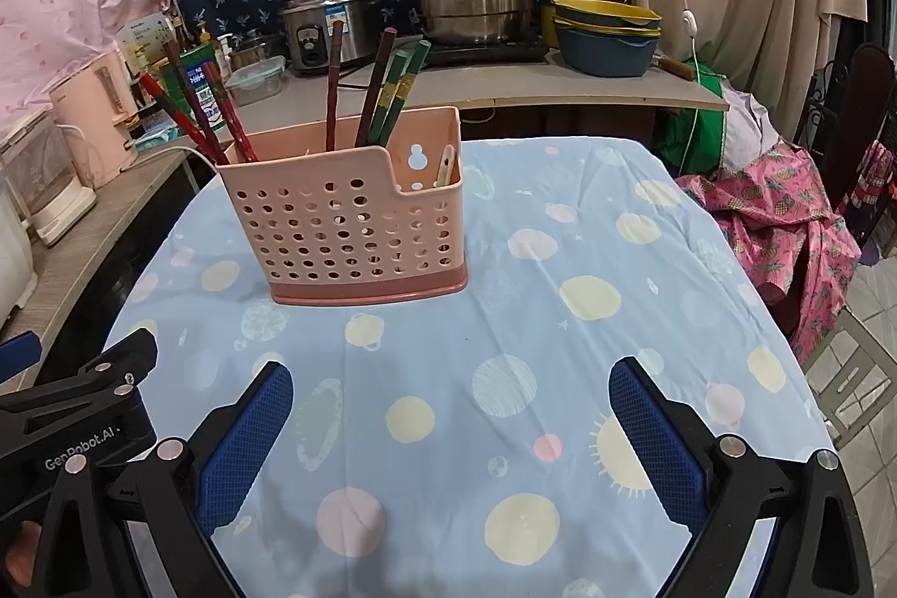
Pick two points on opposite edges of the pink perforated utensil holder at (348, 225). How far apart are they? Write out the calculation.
Real size ≈ 15.4 cm
Edge pixels: (336, 123), (358, 304)
Size in pixels = sqrt((358 - 336)^2 + (304 - 123)^2) = 182 px
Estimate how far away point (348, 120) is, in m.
0.293
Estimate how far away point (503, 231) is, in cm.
39.6
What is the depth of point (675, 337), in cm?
28.1
